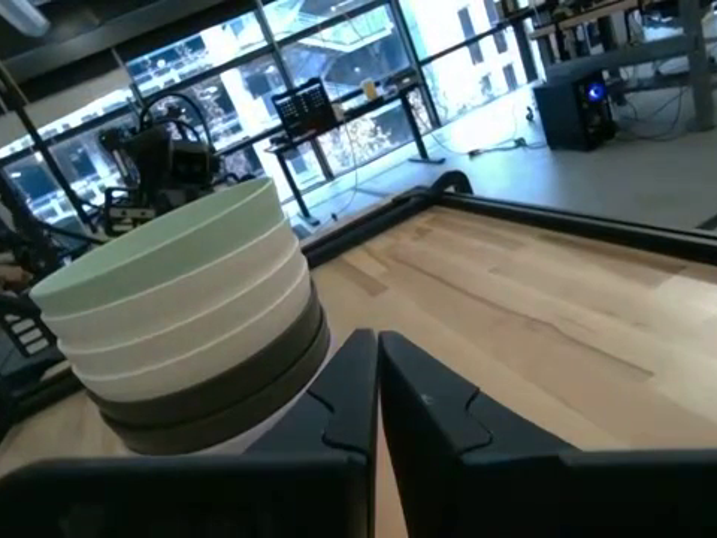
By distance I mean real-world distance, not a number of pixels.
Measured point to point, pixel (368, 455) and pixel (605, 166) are 336 centimeters apart.
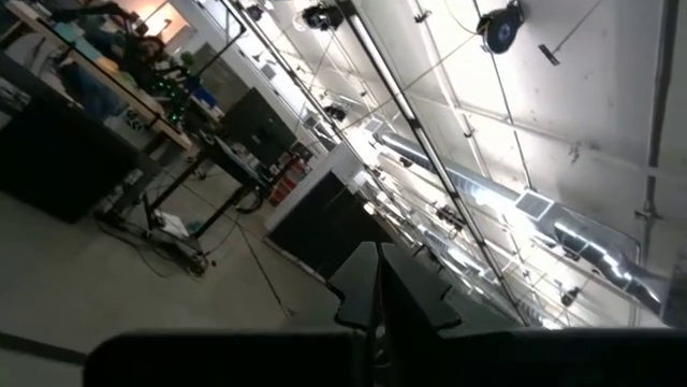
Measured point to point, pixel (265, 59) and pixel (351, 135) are 144 centimeters apart.
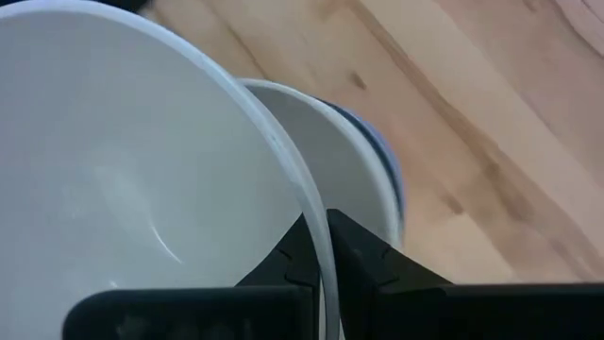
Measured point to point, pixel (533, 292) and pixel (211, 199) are 11 centimeters apart.
